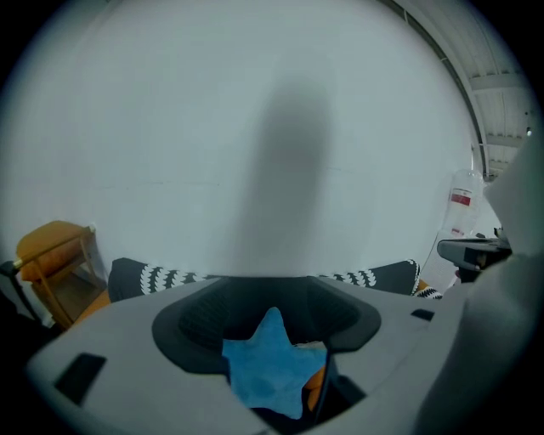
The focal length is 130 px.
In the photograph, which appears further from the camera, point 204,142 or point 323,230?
point 323,230

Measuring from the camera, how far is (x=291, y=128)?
30.7 centimetres

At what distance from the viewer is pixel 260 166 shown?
32.7 cm

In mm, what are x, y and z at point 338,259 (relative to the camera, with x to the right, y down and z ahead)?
(251, 166, 435)

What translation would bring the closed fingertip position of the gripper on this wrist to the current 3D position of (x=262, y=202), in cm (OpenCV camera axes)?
(-3.3, -8.8, 24.1)

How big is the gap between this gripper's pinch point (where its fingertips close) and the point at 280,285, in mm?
301

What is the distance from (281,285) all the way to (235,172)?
0.354 m

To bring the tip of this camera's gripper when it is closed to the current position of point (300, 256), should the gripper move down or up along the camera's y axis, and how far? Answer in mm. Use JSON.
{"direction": "down", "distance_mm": 82}

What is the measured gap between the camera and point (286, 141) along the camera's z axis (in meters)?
0.316

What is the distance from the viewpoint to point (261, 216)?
360 millimetres

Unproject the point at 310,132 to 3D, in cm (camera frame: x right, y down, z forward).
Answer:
(10.9, -23.2, 31.4)

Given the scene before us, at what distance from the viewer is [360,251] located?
0.441m

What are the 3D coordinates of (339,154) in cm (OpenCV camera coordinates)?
(20.3, -18.3, 33.7)

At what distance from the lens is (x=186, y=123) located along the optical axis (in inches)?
10.71

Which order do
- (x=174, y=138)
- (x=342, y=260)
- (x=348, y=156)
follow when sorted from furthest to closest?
(x=342, y=260), (x=348, y=156), (x=174, y=138)

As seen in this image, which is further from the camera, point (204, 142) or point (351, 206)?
point (351, 206)

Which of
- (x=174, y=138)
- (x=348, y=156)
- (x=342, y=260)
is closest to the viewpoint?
(x=174, y=138)

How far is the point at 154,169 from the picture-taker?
29.0 centimetres

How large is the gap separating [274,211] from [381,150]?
438 mm

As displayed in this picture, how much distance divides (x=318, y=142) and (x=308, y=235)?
280 mm

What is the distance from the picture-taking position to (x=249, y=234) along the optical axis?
0.371 m

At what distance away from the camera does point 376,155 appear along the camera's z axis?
13.72 inches

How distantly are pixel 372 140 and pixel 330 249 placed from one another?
16.00 inches

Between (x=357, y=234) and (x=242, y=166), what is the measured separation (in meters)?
0.445

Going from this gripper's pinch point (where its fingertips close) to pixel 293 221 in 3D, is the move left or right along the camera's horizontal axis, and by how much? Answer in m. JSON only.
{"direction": "right", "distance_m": 0.058}

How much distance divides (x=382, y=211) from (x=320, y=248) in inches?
11.37

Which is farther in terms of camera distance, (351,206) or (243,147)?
(351,206)
